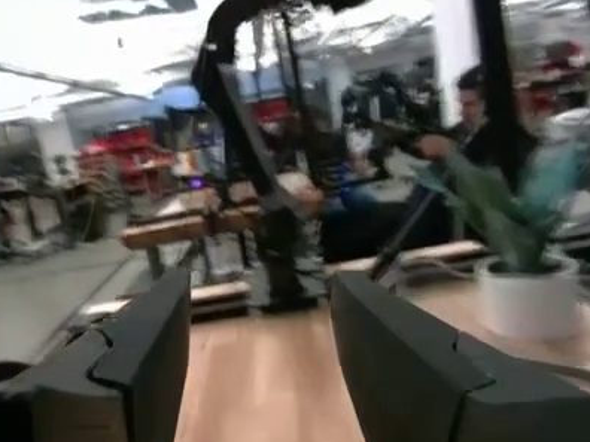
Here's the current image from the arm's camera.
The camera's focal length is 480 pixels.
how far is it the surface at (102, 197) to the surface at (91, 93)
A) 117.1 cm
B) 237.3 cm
A)

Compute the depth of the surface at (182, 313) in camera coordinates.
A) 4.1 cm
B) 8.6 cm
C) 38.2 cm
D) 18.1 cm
B)

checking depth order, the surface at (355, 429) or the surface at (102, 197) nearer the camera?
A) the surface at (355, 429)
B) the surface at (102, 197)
A)

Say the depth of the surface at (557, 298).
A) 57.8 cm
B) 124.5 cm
A)

